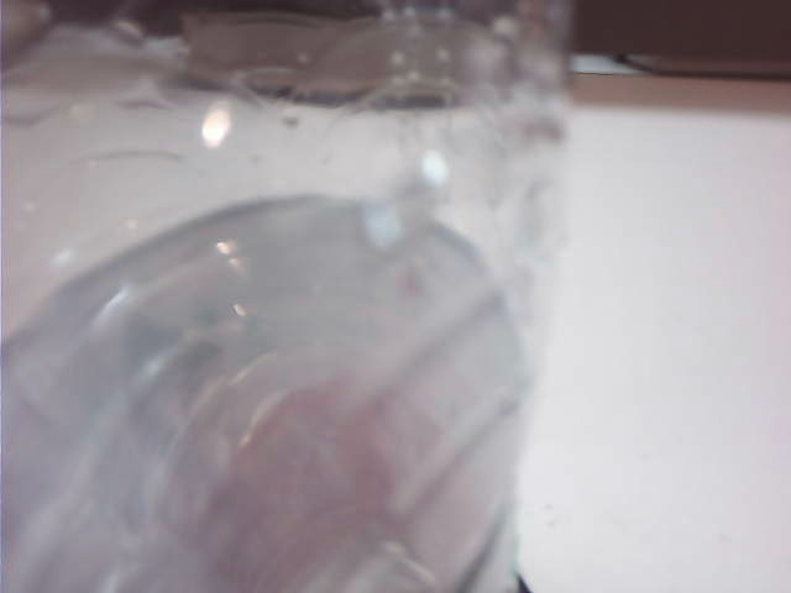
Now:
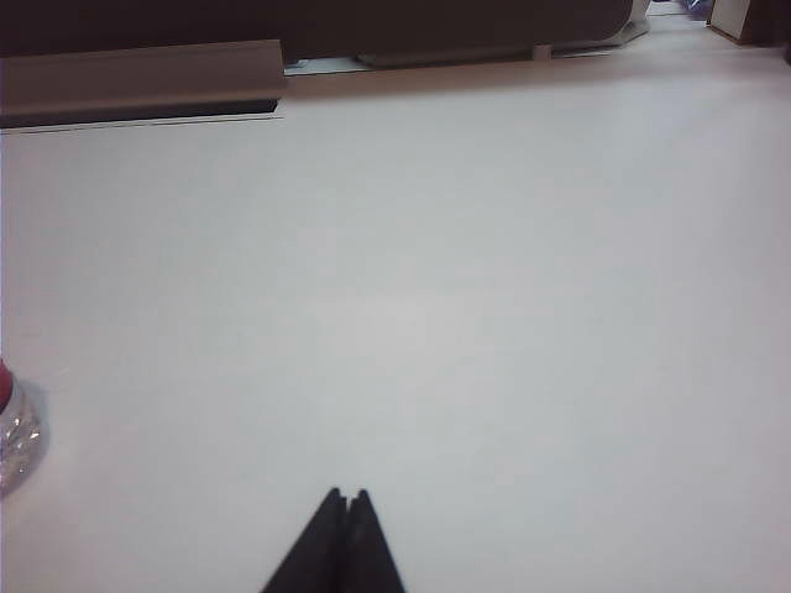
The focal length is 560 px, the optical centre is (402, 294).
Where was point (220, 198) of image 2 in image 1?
[536, 247]
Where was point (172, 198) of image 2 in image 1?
[463, 237]
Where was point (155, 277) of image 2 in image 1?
[498, 380]
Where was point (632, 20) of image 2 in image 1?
out of view
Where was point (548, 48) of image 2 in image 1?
out of view
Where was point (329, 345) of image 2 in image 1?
out of view
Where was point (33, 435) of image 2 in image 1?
out of view
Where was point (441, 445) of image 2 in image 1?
out of view
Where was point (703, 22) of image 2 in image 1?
out of view
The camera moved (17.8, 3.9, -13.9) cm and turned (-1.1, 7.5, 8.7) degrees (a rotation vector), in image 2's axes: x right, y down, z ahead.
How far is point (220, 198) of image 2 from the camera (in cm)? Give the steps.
Same point in image 1: (536, 247)
Lens distortion: small
With the camera's turn undone = (536, 247) rotated by (1.1, -7.5, -8.7) degrees = (452, 223)
Parallax in x = 452 - 220 = 232 px
Pixels from centre = 452 - 402 = 50 px
Depth = (focal length × move right - pixels from centre × move ahead) / parallax = (560 × 17.8 - 50 × (-13.9)) / 232 = (9968 - (-695)) / 232 = 10663 / 232 = 46.0 cm
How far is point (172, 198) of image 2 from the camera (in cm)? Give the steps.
Same point in image 1: (463, 237)
Lens distortion: small
With the camera's turn undone = (463, 237) rotated by (1.1, -7.5, -8.7) degrees = (380, 223)
Parallax in x = 380 - 172 = 208 px
Pixels from centre = 380 - 402 = -22 px
Depth = (focal length × move right - pixels from centre × move ahead) / parallax = (560 × 17.8 - (-22) × (-13.9)) / 208 = (9968 - 305.8) / 208 = 9662.2 / 208 = 46.5 cm
